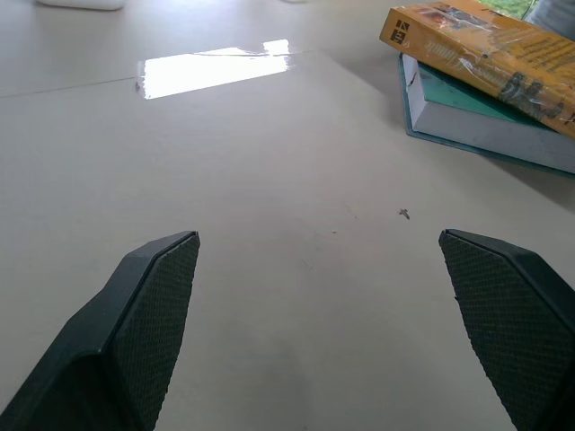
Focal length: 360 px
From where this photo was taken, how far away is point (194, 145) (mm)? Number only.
220
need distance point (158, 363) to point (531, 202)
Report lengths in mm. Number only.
285
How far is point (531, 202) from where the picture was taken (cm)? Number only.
26.1
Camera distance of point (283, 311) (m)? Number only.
0.154
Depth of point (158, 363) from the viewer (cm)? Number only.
7.2
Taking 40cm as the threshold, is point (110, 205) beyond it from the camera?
no
